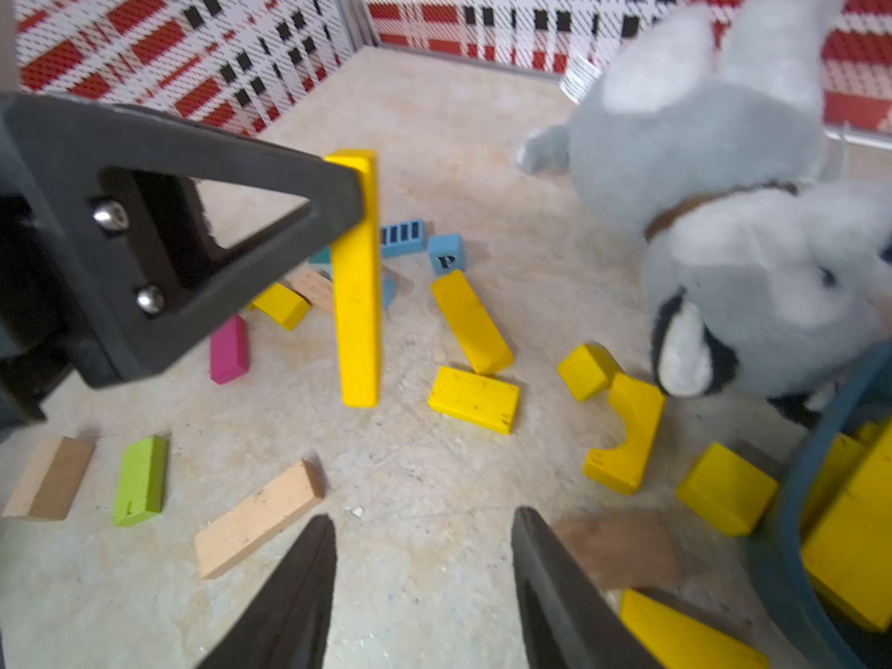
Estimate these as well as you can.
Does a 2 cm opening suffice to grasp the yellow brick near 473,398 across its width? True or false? false
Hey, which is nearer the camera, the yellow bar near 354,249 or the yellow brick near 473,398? the yellow bar
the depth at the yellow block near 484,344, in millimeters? 284 mm
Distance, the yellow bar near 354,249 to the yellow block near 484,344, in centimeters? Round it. 18 cm
